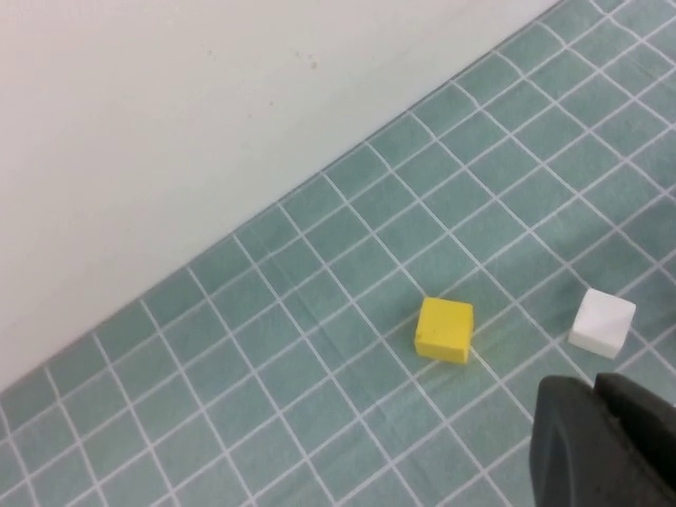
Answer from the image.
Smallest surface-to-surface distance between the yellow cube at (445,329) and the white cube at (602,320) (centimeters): 6.5 cm
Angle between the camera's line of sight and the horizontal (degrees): 59°
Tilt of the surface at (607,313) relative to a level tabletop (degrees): 1°
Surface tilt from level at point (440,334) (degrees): 1°
